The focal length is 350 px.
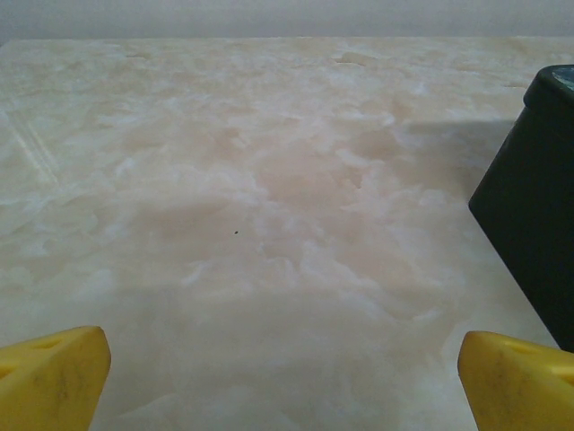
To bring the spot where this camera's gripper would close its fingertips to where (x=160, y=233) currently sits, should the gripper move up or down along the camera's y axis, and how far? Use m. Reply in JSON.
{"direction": "up", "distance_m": 0.026}

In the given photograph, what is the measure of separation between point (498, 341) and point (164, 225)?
0.570ft

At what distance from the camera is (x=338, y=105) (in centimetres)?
29.6

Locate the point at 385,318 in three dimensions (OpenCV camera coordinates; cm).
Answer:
(5.0, 4.8, 16.9)

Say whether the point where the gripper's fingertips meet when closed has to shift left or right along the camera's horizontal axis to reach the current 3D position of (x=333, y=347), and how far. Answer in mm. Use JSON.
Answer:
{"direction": "right", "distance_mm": 23}

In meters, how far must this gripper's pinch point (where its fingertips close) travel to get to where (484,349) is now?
0.049

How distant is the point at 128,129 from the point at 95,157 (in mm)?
37

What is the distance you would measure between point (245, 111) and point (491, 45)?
11.69 inches

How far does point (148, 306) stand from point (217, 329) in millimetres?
37

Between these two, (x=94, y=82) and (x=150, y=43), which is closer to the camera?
(x=94, y=82)

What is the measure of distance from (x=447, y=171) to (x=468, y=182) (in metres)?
0.016

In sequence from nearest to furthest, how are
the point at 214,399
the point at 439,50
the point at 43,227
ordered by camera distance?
the point at 214,399 → the point at 43,227 → the point at 439,50

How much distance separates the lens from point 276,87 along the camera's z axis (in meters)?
0.314

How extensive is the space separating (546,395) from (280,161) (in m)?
0.201

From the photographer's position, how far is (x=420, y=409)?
143mm

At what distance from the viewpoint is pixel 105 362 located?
94 millimetres

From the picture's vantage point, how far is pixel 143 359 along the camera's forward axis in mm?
154

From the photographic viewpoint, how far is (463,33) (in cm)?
40.9

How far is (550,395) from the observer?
6.4 centimetres

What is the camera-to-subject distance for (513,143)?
17.9cm

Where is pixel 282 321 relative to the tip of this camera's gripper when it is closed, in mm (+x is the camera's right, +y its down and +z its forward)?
(0, 15, 74)

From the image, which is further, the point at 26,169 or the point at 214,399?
the point at 26,169

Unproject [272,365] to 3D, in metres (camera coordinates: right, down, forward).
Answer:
(-0.004, 0.064, 0.154)

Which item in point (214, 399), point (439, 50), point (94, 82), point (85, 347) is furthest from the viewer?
point (439, 50)

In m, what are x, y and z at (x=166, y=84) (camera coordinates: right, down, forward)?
(-0.103, -0.120, 0.315)

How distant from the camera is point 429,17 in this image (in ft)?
1.302
